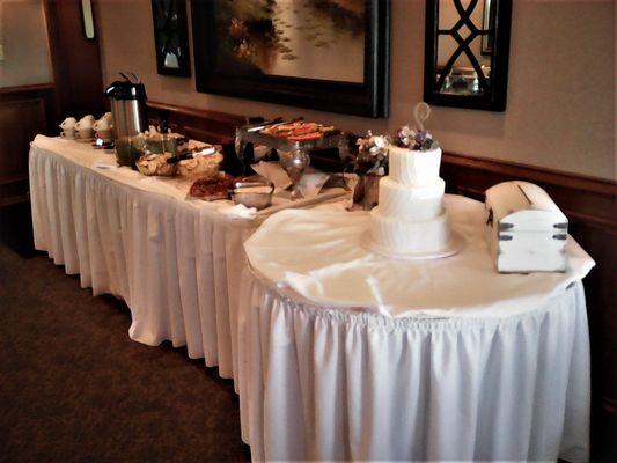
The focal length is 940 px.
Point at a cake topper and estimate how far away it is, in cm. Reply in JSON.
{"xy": [417, 134], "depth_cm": 262.8}
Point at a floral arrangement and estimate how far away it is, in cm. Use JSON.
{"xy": [372, 154], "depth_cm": 290.2}
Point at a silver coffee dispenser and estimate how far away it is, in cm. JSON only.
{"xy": [127, 118], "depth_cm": 425.1}
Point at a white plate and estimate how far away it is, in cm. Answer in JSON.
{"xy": [416, 256], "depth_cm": 261.6}
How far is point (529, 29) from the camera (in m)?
2.841
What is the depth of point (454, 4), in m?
2.980
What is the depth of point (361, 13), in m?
3.305
